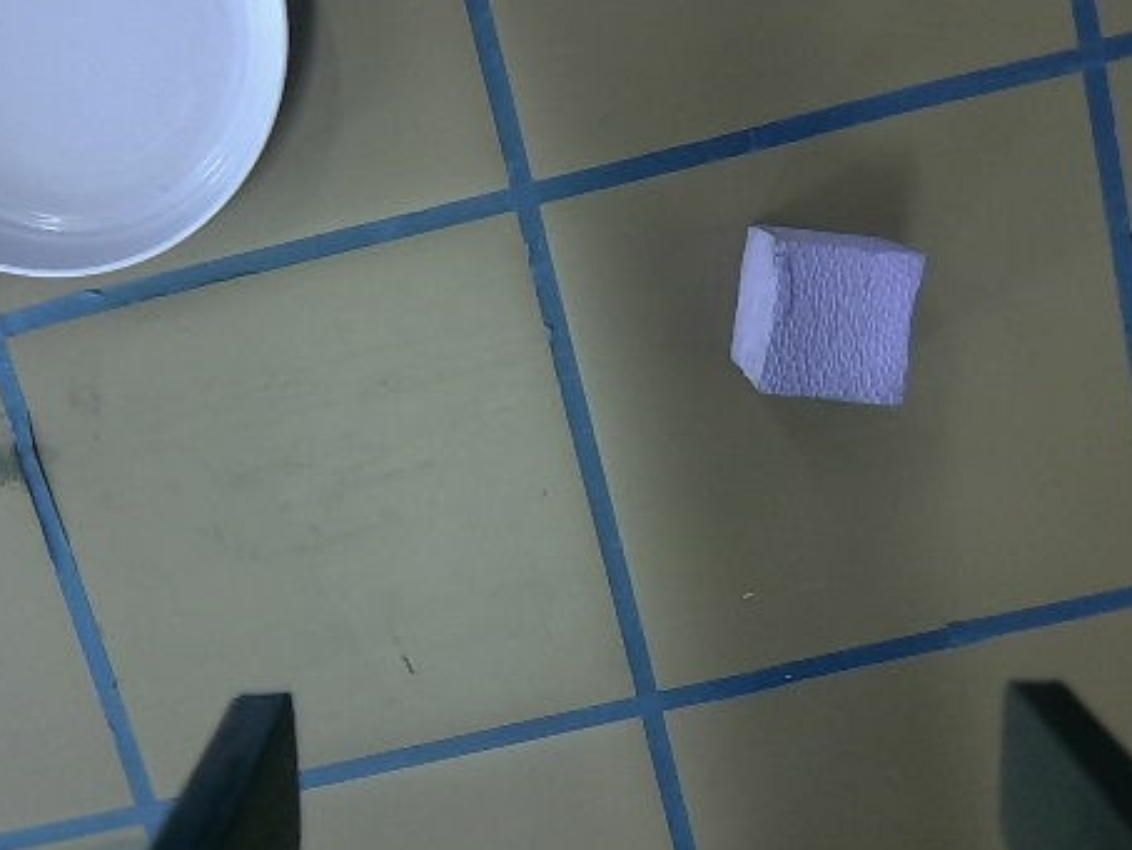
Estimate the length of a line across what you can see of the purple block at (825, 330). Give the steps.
Actual span: about 6.1 cm
Edges: (817, 395), (837, 234)
Span in pixels = sqrt((837 - 817)^2 + (395 - 234)^2) = 162 px
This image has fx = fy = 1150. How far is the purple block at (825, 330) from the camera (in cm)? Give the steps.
Distance from the camera = focal length * actual span / span in pixels = 1150 * 6.1 / 162 = 43.3 cm
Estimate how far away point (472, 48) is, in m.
0.48
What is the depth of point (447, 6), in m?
0.47
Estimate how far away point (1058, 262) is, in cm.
48.9
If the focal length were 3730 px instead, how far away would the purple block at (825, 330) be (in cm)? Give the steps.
Distance from the camera = focal length * actual span / span in pixels = 3730 * 6.1 / 162 = 140.5 cm
